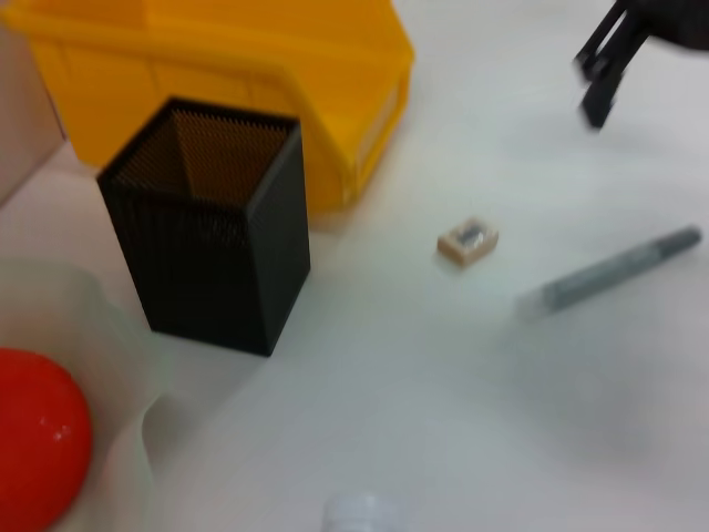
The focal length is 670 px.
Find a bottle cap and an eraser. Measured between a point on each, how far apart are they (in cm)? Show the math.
Bottle cap: pixel (360, 515), depth: about 31.3 cm
Eraser: pixel (468, 239), depth: about 44.8 cm
Gap across the image: about 15.3 cm
Depth gap = 44.8 - 31.3 = 13.5 cm
Distance = sqrt(gap across the image^2 + depth gap^2) = sqrt(15.3^2 + 13.5^2) = 20.4 cm
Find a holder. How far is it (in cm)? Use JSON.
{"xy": [212, 233], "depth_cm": 30.8}
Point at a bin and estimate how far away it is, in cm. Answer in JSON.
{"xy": [223, 67], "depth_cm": 38.4}
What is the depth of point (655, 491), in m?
0.326
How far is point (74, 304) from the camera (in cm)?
34.7
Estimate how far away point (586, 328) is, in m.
0.404
